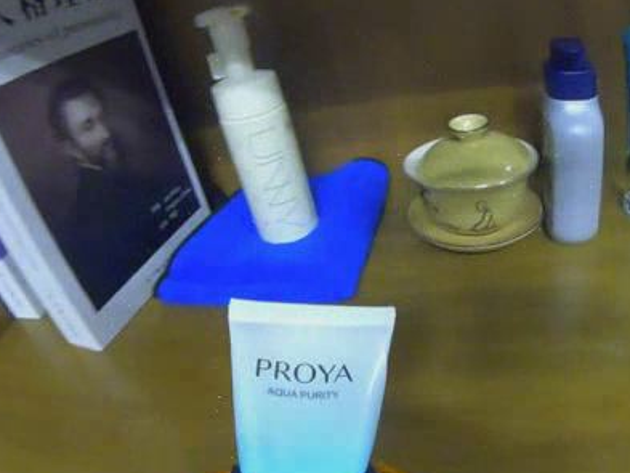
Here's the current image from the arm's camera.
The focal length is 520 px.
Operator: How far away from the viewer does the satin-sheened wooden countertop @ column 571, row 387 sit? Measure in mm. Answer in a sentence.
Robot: Its depth is about 207 millimeters.
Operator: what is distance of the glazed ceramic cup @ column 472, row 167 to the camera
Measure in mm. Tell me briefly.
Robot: Depth: 281 millimeters.
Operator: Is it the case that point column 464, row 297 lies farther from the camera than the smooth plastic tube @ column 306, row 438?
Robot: Yep
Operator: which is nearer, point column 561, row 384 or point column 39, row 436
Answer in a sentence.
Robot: It's point column 561, row 384.
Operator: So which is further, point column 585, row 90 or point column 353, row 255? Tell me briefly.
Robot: Point column 353, row 255, I'd say.
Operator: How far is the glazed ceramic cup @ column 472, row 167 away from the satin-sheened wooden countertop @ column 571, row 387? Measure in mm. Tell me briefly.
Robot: approx 144 millimeters
